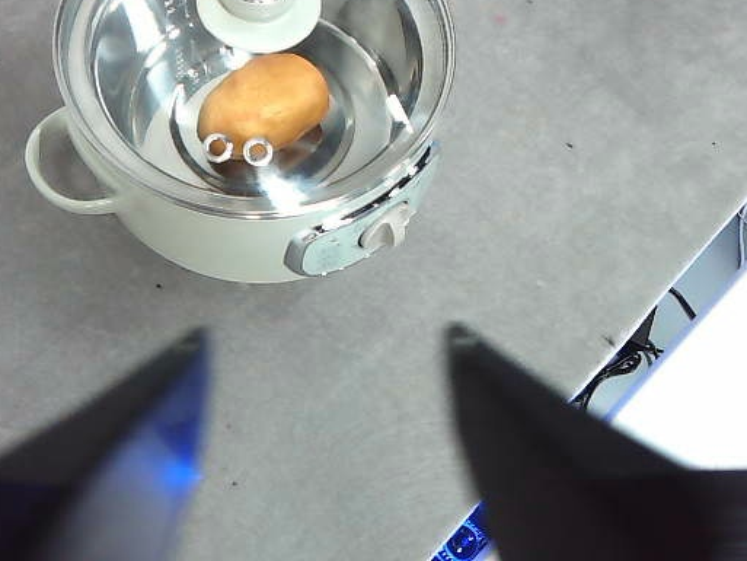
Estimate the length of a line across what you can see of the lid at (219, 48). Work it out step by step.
Physical size ~ 23.8 cm
Edge pixels: (56, 38), (452, 63)
Size in pixels = sqrt((452 - 56)**2 + (63 - 38)**2) = 397 px
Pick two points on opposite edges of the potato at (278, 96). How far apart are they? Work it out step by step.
Physical size ~ 8.1 cm
Edge pixels: (223, 133), (318, 70)
Size in pixels = sqrt((318 - 223)**2 + (133 - 70)**2) = 114 px
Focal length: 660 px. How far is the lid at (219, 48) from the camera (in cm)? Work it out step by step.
Depth = focal length * physical size / size in pixels = 660 * 23.8 / 397 = 39.6 cm
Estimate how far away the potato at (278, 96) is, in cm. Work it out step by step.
Depth = focal length * physical size / size in pixels = 660 * 8.1 / 114 = 46.9 cm
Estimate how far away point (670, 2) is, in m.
0.62
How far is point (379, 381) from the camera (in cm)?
46.5
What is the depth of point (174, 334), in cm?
46.8
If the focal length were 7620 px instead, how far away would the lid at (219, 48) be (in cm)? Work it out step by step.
Depth = focal length * physical size / size in pixels = 7620 * 23.8 / 397 = 456.8 cm
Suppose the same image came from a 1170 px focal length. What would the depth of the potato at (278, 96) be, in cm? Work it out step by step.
Depth = focal length * physical size / size in pixels = 1170 * 8.1 / 114 = 83.1 cm
